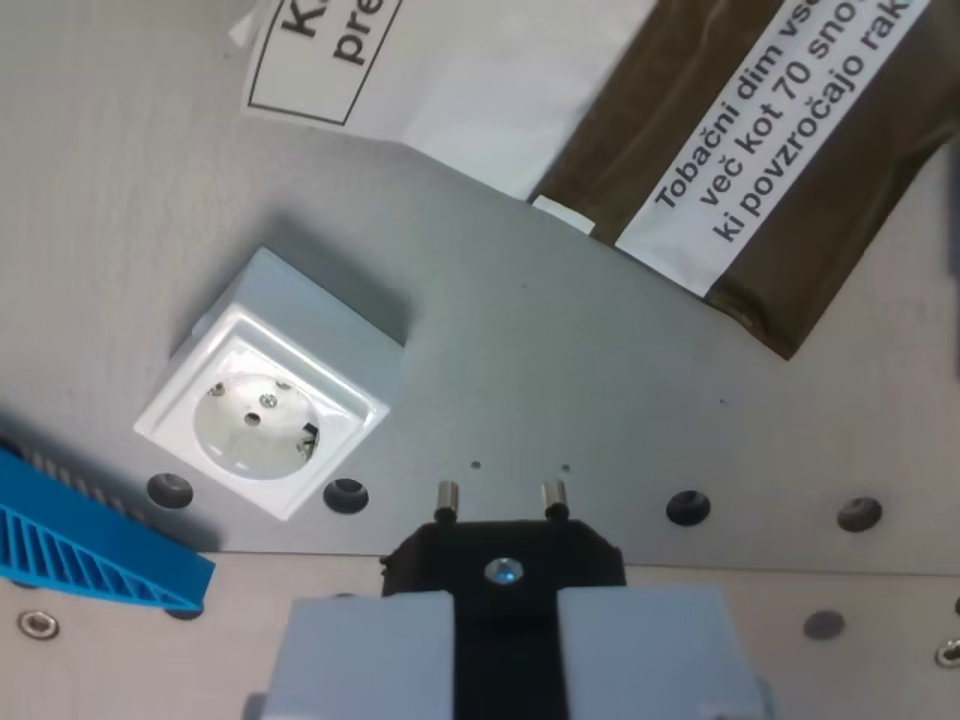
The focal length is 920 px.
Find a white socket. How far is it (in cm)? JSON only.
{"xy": [281, 381], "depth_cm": 29.0}
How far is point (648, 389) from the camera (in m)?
0.35
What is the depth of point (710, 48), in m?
0.28
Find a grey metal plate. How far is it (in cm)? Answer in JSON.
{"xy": [555, 356], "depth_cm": 34.0}
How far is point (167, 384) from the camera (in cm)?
29.5
